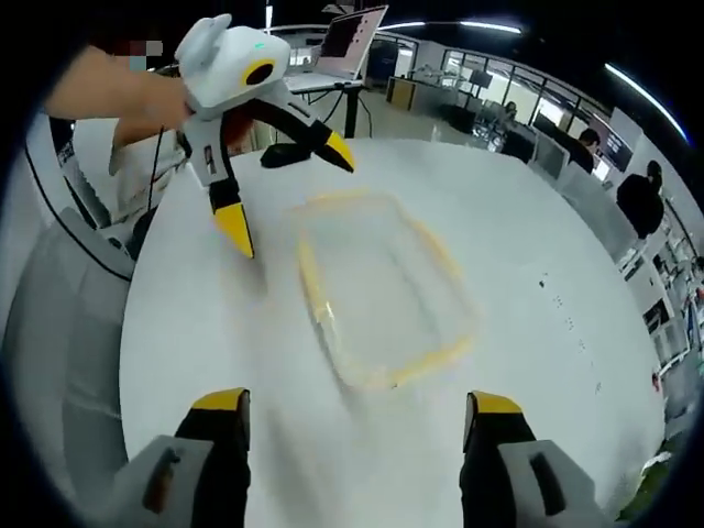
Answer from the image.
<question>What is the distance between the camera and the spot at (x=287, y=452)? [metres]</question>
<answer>0.142 metres</answer>
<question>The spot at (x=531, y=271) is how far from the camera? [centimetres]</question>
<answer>28.4 centimetres</answer>
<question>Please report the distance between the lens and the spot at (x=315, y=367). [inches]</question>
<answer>7.4 inches</answer>
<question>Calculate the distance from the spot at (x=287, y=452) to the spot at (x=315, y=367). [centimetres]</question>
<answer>8.0 centimetres</answer>
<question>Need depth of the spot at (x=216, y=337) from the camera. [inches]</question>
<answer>7.6 inches</answer>
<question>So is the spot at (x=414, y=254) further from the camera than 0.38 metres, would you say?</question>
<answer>Nope</answer>
